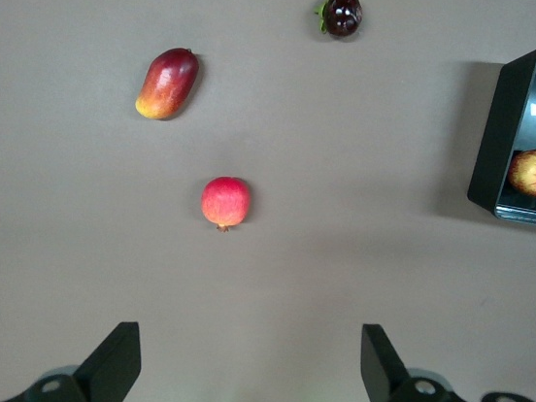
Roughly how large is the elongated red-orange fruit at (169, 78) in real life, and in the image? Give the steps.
Real size ≈ 11.3 cm
Opposite edges: (154, 118), (182, 47)
Size in pixels = sqrt((182 - 154)^2 + (118 - 47)^2) = 76 px
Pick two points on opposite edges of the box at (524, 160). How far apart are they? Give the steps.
Real size ≈ 25.7 cm
Opposite edges: (524, 55), (524, 221)
Size in pixels = 221 - 55 = 166 px
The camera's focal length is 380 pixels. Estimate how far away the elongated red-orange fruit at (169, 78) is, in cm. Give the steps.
Distance = focal length * real size / size in pixels = 380 * 11.3 / 76 = 56.5 cm
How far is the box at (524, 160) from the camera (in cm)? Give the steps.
Distance = focal length * real size / size in pixels = 380 * 25.7 / 166 = 58.8 cm
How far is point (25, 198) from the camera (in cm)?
65.1
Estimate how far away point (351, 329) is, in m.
0.68
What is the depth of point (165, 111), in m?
0.57
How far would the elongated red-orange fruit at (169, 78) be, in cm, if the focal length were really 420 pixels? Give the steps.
Distance = focal length * real size / size in pixels = 420 * 11.3 / 76 = 62.4 cm
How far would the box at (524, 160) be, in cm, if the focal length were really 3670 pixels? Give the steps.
Distance = focal length * real size / size in pixels = 3670 * 25.7 / 166 = 568.2 cm
